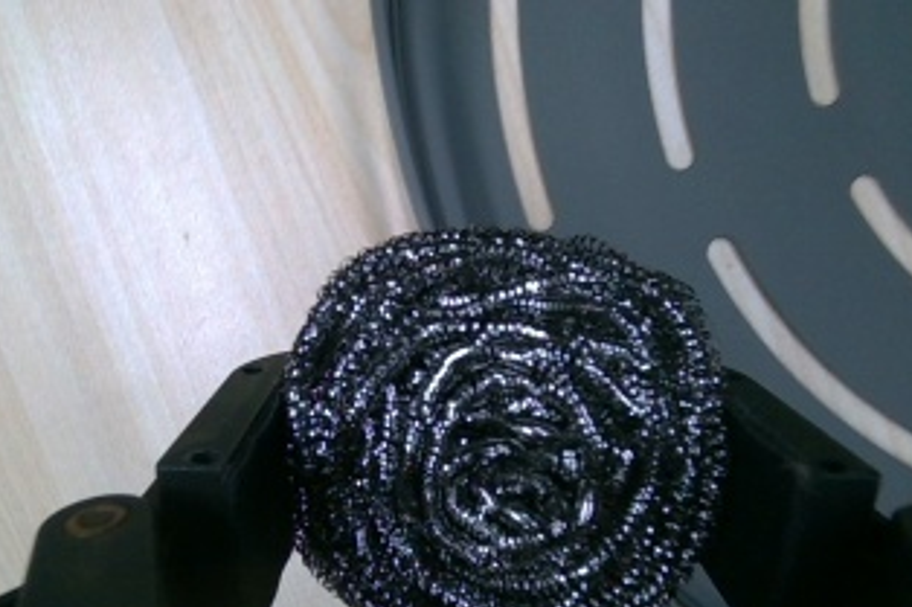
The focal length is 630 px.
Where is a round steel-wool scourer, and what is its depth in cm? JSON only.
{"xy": [503, 384], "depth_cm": 6.8}
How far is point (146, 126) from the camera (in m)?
0.176
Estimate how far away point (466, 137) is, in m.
0.170
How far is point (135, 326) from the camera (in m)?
0.181
